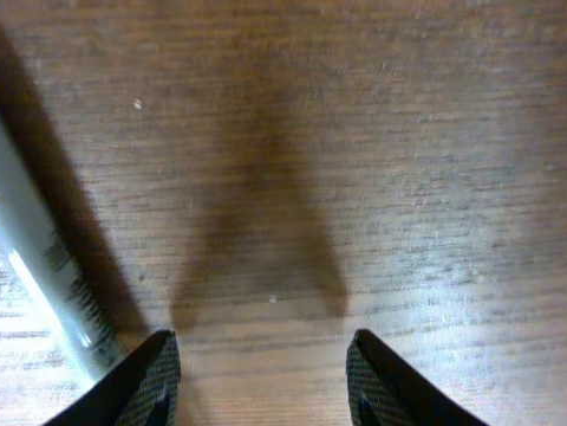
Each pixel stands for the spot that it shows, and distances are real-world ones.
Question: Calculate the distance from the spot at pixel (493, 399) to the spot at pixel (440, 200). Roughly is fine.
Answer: ~77 millimetres.

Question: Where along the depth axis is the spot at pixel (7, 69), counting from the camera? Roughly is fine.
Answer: ~66 millimetres.

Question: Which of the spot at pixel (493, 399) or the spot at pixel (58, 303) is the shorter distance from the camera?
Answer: The spot at pixel (58, 303).

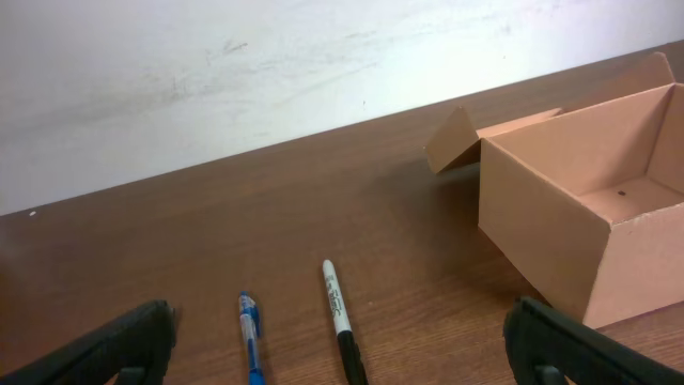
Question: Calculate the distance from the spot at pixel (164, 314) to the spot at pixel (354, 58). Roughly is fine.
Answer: ~546 millimetres.

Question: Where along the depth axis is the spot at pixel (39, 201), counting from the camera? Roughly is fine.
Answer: ~598 millimetres.

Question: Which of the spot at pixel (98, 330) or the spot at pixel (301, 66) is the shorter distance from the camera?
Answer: The spot at pixel (98, 330).

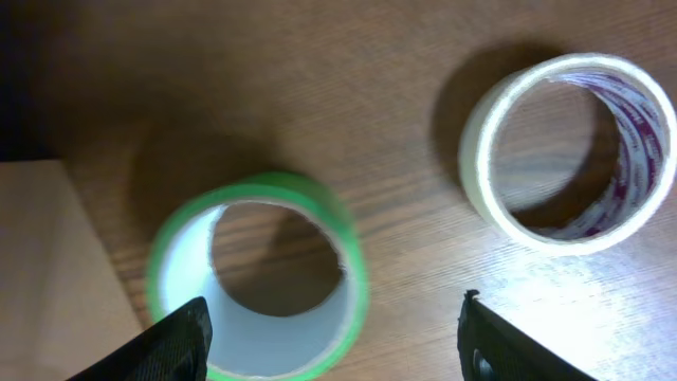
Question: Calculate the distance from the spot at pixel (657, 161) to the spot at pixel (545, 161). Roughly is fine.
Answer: ~44 millimetres.

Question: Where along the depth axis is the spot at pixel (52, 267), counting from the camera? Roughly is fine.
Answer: ~153 millimetres.

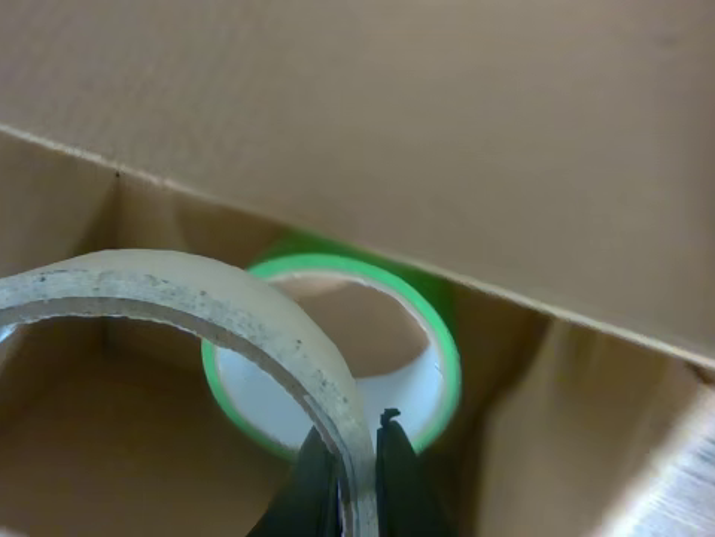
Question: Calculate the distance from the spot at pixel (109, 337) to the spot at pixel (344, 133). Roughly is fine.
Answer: ~188 millimetres.

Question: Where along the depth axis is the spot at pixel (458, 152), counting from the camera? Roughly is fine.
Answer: ~97 millimetres.

